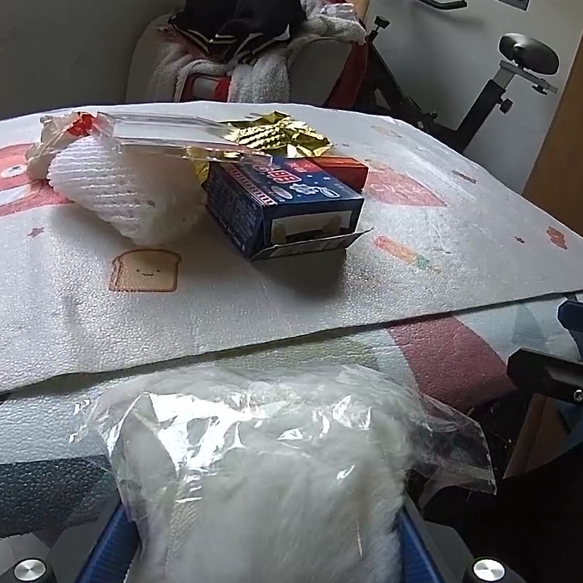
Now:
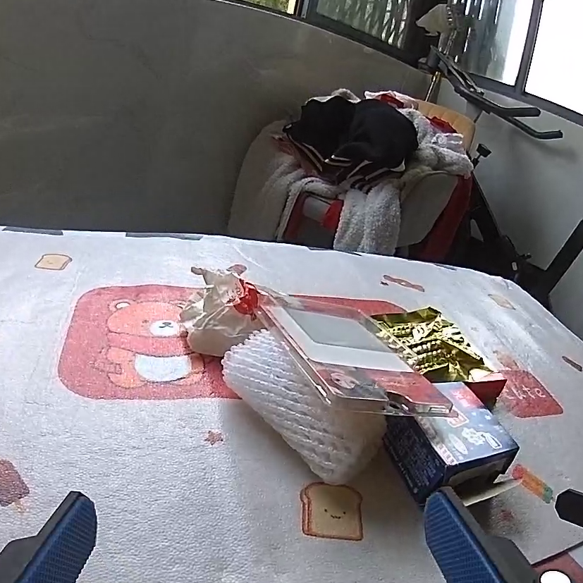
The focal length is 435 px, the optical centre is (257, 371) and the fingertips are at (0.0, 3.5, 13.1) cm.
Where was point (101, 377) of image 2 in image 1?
out of view
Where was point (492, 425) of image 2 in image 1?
[331, 183]
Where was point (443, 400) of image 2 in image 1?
[270, 162]
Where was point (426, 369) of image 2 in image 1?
[262, 149]
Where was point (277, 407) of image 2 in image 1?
[88, 187]
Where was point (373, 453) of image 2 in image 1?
[195, 219]
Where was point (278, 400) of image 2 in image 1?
[90, 180]
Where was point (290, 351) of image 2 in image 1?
[103, 140]
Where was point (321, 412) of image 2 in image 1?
[124, 175]
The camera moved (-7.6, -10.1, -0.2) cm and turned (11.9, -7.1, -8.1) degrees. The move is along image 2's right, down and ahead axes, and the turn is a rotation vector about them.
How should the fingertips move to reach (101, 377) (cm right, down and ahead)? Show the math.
In image 1: out of view, so can't triangulate
Estimated depth ≈ 32.1 cm
Right of the camera ≈ -12.1 cm
Down from the camera ≈ 0.5 cm
Offset = (right, down, depth) - fingertips = (-12.1, 0.5, 32.1) - (0.0, 3.5, 13.1) = (-12.1, -3.0, 19.0) cm
Between the fingers? no
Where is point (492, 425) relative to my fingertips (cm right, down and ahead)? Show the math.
In image 1: (331, 183)
Lens distortion: too large to triangulate
Estimated depth ≈ 29.1 cm
Right of the camera ≈ 17.7 cm
Down from the camera ≈ 4.1 cm
Offset = (right, down, depth) - fingertips = (17.7, 4.1, 29.1) - (0.0, 3.5, 13.1) = (17.7, 0.6, 16.0) cm
Between the fingers? no
